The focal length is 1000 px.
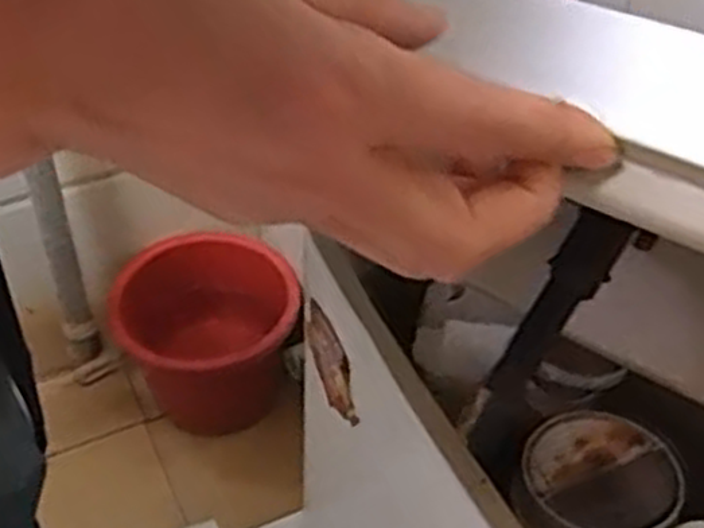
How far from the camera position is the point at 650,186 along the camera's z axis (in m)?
0.28

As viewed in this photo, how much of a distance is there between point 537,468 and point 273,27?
0.919 ft

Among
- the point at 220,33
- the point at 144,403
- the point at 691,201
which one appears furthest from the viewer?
the point at 144,403

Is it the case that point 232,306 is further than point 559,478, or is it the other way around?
point 232,306

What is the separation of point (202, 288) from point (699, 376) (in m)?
0.91

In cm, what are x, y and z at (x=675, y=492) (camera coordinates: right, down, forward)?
(14.3, 10.1, 45.2)

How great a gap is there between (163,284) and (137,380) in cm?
19.2

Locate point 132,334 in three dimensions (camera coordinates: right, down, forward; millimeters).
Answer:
(-252, 81, 1144)

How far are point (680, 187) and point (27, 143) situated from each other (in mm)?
175

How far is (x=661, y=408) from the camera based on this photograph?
49.2 centimetres

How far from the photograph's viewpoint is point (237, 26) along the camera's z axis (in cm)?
24.2

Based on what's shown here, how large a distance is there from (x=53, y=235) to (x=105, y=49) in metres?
0.89

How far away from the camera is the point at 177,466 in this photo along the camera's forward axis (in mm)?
1215

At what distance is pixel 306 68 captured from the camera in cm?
23.9

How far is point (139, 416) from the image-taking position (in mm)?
1316

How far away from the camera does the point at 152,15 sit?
24.4cm

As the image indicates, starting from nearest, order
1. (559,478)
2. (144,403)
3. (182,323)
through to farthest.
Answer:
1. (559,478)
2. (182,323)
3. (144,403)

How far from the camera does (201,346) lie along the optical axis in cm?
117.7

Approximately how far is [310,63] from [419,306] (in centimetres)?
27.4

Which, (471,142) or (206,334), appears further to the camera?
(206,334)

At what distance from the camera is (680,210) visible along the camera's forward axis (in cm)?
27.3

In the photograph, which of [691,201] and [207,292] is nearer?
[691,201]

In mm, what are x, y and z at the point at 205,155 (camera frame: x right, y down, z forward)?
(-37, -27, 252)
